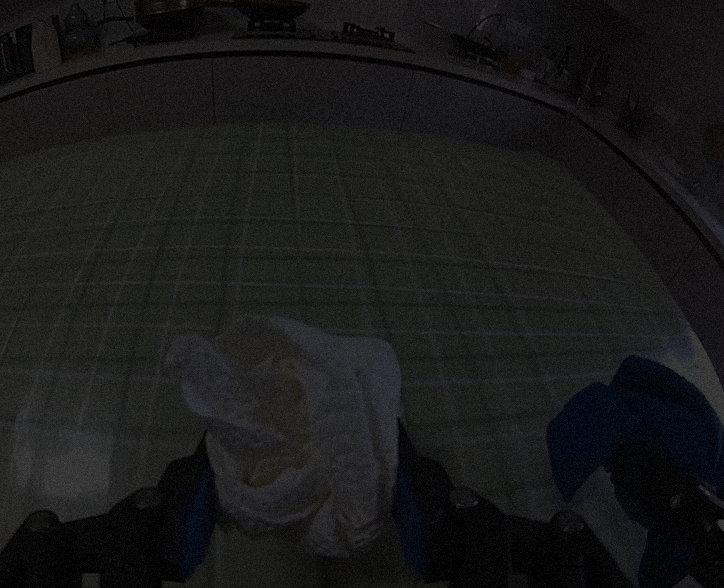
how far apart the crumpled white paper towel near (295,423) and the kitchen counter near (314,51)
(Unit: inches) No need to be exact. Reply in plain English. They're about 59 in apart.
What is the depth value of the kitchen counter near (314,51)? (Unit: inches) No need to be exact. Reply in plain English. Maybe 48 in.
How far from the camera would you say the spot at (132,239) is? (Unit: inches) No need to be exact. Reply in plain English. I'd say 10 in.
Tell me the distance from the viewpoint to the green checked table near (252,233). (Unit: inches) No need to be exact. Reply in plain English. Close to 10 in.
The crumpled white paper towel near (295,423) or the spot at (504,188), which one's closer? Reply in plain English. The crumpled white paper towel near (295,423), I think.
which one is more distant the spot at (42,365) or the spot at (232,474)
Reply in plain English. The spot at (42,365), I'd say.
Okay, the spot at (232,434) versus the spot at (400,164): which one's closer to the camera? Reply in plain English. That's the spot at (232,434).
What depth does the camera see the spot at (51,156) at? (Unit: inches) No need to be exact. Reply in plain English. The spot at (51,156) sits about 13 in away.
